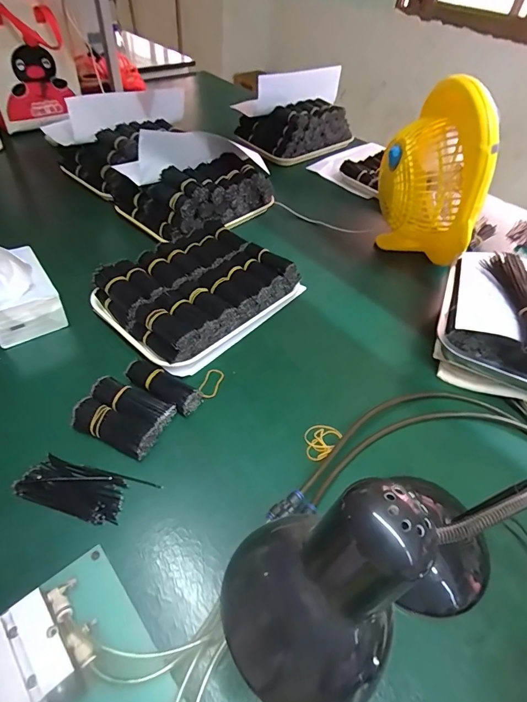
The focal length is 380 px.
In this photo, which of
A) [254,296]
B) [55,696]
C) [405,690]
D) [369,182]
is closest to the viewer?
[55,696]

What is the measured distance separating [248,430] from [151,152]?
20.23 inches

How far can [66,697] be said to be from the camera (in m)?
0.29

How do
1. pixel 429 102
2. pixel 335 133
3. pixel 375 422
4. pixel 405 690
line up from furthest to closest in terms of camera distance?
pixel 335 133 > pixel 429 102 > pixel 375 422 > pixel 405 690

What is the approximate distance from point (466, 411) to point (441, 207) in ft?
1.18

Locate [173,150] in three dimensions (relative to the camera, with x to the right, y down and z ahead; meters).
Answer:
(-0.160, -0.360, 0.687)

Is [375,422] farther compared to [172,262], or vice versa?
[172,262]

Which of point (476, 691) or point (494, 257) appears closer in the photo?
point (476, 691)

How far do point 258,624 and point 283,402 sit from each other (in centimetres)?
31.3

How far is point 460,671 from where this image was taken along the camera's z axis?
0.35m

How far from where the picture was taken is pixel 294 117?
96.4cm

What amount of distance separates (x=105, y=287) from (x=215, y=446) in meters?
0.30

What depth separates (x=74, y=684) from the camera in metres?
0.30

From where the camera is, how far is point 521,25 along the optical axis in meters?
1.77

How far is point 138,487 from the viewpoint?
431mm

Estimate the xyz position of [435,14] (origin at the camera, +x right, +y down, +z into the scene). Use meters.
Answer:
(0.941, -1.847, 2.101)

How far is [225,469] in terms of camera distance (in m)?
0.46

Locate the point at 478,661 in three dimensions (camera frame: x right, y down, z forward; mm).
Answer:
(196, 284, 351)

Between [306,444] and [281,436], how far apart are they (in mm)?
33

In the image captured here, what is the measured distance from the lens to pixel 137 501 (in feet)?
1.38

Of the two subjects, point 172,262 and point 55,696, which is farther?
point 172,262

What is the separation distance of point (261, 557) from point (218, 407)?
0.28m

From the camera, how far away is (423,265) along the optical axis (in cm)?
78.3
